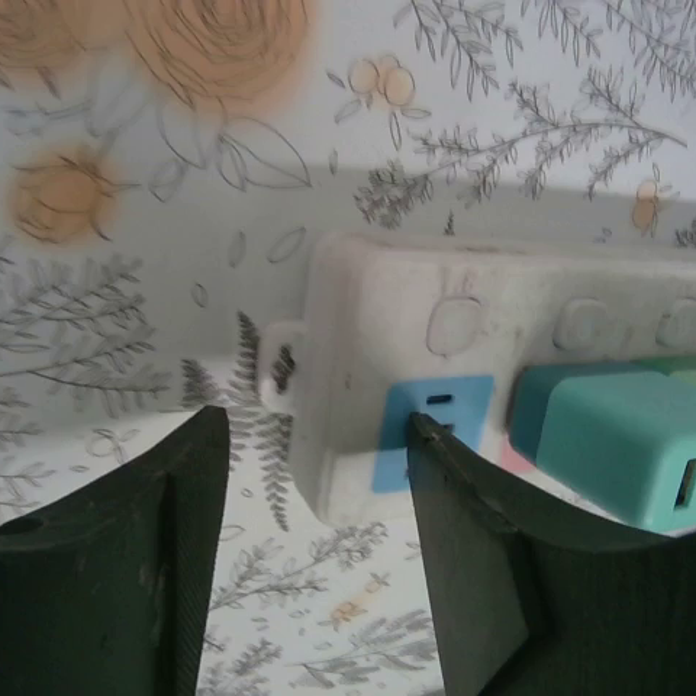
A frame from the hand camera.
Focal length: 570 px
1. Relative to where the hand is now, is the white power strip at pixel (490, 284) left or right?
right
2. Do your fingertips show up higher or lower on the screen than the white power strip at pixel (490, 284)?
lower
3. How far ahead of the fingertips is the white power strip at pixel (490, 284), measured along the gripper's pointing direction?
1.9 cm
